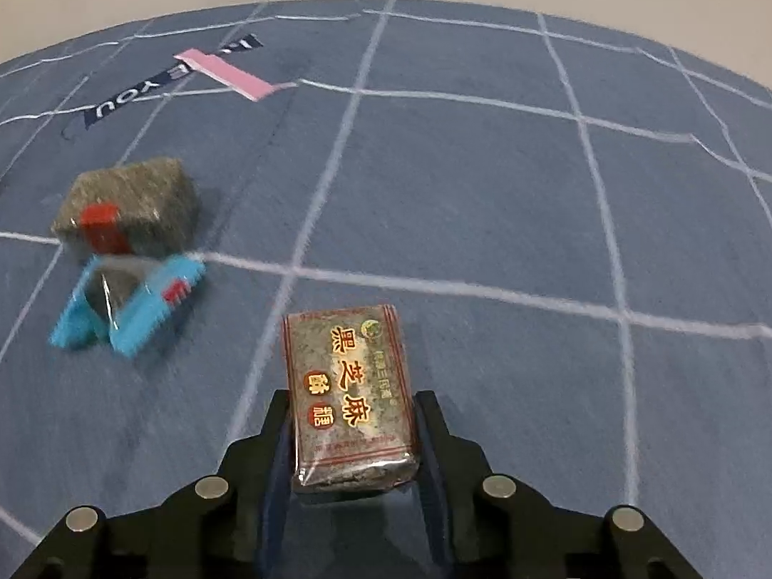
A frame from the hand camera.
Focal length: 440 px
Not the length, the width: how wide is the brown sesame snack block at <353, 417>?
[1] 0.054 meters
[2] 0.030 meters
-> [2]
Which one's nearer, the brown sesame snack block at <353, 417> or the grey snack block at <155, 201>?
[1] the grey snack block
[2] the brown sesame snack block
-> [2]
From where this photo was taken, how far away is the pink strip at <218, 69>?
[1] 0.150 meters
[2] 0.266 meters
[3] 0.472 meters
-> [2]
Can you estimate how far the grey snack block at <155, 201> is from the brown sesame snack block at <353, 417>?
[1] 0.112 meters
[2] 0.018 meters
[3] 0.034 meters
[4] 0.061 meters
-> [1]
